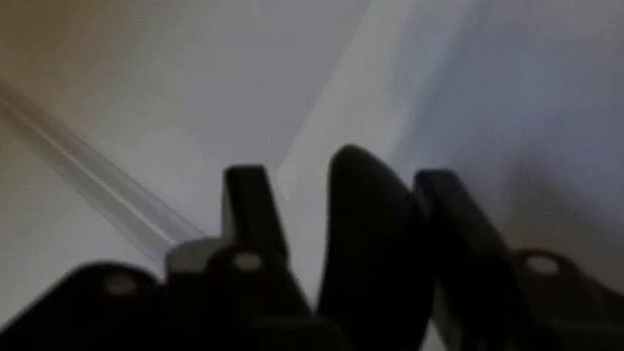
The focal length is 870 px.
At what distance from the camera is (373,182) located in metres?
0.178

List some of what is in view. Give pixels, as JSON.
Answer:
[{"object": "lever", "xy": [369, 250]}]

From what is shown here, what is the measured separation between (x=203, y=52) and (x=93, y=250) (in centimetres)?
9.3

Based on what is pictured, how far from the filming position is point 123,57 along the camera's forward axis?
1.358 ft

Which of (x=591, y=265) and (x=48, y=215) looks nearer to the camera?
(x=591, y=265)

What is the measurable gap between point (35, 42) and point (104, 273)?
0.437 meters

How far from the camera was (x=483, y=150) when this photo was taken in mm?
231

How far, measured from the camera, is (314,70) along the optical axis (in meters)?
0.295

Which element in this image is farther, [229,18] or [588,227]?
[229,18]

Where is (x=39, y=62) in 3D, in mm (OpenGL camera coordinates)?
(-160, 67, -496)

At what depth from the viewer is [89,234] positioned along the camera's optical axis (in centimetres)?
35.9

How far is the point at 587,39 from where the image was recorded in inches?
8.75

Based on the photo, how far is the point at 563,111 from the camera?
21.9 cm

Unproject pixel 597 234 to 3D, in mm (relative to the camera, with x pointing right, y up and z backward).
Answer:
(60, -13, -199)

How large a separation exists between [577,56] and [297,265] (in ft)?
0.322

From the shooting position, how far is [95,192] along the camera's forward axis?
0.374 m

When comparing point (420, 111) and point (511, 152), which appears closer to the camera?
point (511, 152)

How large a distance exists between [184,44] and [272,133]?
0.310ft
